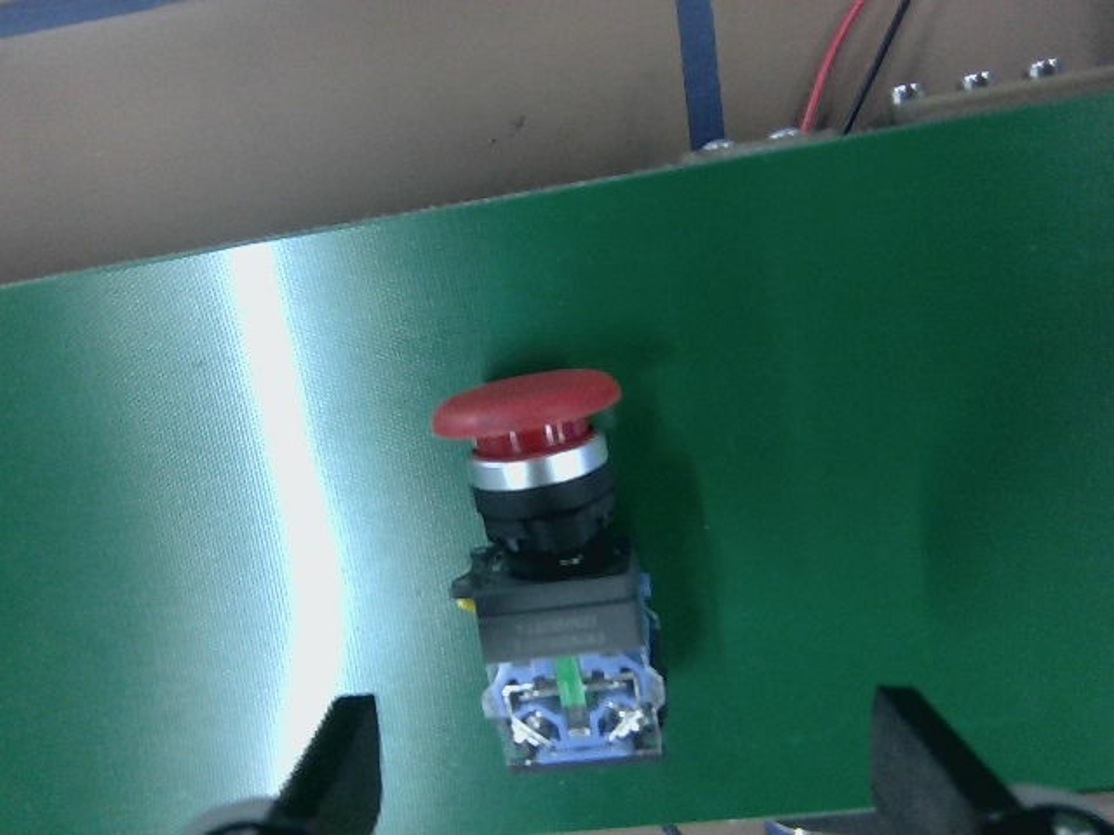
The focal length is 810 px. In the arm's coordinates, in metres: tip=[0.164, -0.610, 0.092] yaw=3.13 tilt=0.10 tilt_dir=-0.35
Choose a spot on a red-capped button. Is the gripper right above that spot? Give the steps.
Red-capped button: pixel (549, 585)
Going straight down, the gripper lands at: (621, 690)
Gap right in the picture ~ -0.014 m
Gap up in the picture ~ 0.023 m
Picture right, in the arm's axes = (cos(yaw), sin(yaw)) = (cos(3.13), sin(3.13)) = (-1.000, 0.012)
Picture up, in the arm's axes = (-sin(yaw), cos(yaw)) = (-0.012, -1.000)
Move = gap right * picture right + gap up * picture up = -0.014 * (-1.000, 0.012) + 0.023 * (-0.012, -1.000) = (0.014, -0.023) m
New position = tip + move = (0.164, -0.610) + (0.014, -0.023) = (0.178, -0.633) m
Distance to move = sqrt(0.014**2 + (-0.023)**2) = 0.027 m
Lined up (within 0.02 m)? 0.027 >= 0.02, so no
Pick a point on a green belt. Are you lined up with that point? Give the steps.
Green belt: pixel (871, 347)
Going straight down, the gripper lands at: (621, 690)
Gap right in the picture ~ 0.056 m
Gap up in the picture ~ 0.070 m
Picture right, in the arm's axes = (cos(yaw), sin(yaw)) = (cos(3.13), sin(3.13)) = (-1.000, 0.012)
Picture up, in the arm's axes = (-sin(yaw), cos(yaw)) = (-0.012, -1.000)
Move = gap right * picture right + gap up * picture up = 0.056 * (-1.000, 0.012) + 0.070 * (-0.012, -1.000) = (-0.057, -0.069) m
New position = tip + move = (0.164, -0.610) + (-0.057, -0.069) = (0.107, -0.679) m
Distance to move = sqrt((-0.057)**2 + (-0.069)**2) = 0.089 m
Lined up (within 0.02 m)? 0.089 >= 0.02, so no
